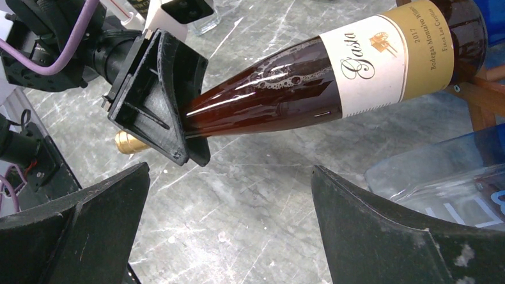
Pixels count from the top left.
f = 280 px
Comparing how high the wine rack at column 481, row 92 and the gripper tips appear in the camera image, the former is higher.
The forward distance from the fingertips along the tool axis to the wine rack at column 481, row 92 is 0.082 m.
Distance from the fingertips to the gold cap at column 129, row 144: 0.169 m.
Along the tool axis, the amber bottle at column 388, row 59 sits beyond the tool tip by 0.088 m.
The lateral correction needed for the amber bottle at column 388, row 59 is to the right.
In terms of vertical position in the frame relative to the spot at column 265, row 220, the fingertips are further up.
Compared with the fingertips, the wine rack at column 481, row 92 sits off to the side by 0.193 m right.
